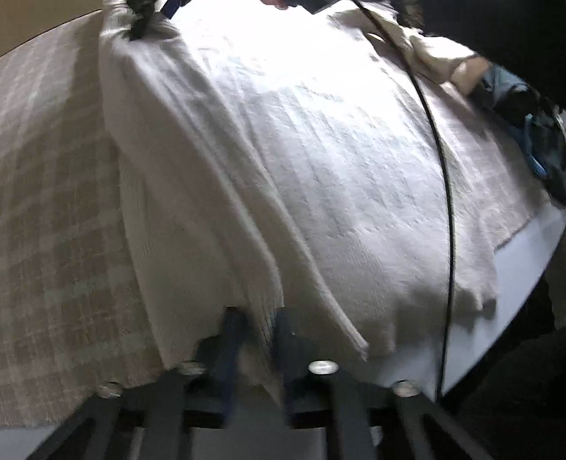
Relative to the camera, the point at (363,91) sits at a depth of 21.6 centimetres.
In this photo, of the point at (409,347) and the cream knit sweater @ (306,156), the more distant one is the cream knit sweater @ (306,156).
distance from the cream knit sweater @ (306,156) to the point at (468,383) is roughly 18.7 centimetres
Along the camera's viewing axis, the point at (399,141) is 19.5 centimetres out.
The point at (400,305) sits 13.9 centimetres from the camera.
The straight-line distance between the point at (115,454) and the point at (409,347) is 14.7 centimetres.
